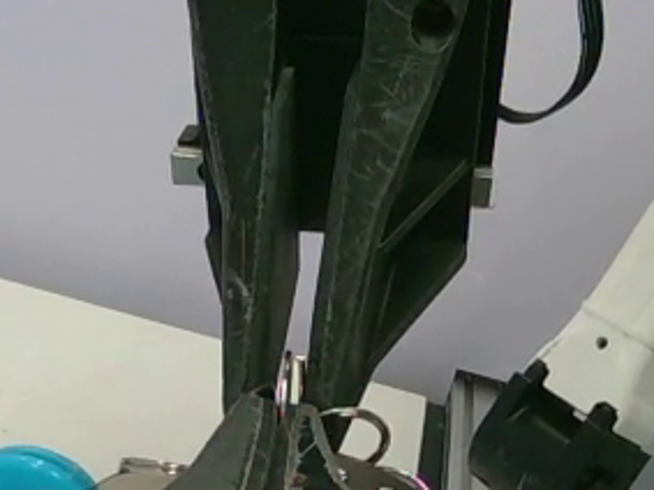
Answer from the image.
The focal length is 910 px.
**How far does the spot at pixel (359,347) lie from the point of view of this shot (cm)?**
16.4 centimeters

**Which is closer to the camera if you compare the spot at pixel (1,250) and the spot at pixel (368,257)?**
The spot at pixel (368,257)

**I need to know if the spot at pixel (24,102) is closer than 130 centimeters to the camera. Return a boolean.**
True

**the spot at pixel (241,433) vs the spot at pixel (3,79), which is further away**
The spot at pixel (3,79)

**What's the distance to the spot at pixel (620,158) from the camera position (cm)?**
76.4 centimeters

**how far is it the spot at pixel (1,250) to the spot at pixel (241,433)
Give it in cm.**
80.9 centimeters

